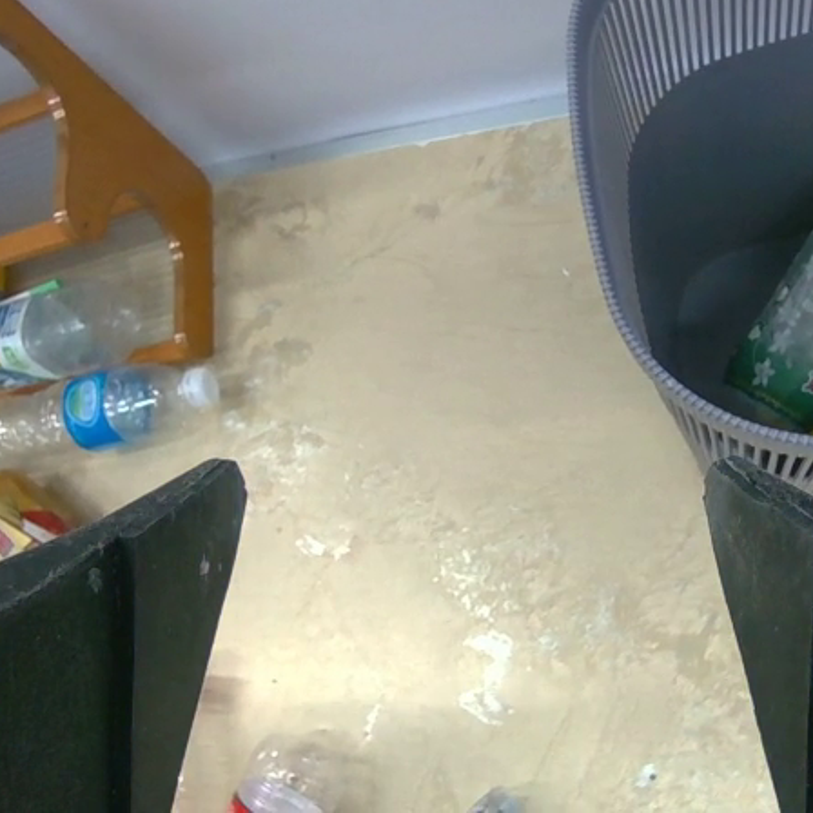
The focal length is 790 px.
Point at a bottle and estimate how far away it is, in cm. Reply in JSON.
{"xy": [51, 333], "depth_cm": 62.6}
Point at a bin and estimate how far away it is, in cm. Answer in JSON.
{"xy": [752, 46], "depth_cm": 39.1}
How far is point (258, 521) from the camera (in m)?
0.616
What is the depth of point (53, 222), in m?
0.552
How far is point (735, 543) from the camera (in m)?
0.133
